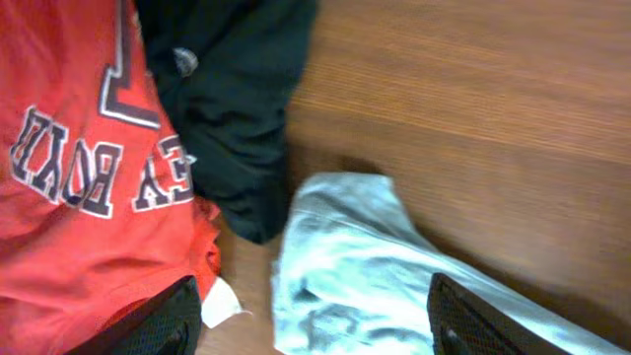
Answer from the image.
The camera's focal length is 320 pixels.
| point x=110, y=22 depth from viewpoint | 19.0cm |
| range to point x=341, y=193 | 22.1cm |
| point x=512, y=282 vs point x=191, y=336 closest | point x=191, y=336 |
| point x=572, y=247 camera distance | 23.7cm |
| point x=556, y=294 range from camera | 24.0cm |
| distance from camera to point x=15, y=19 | 18.3cm |
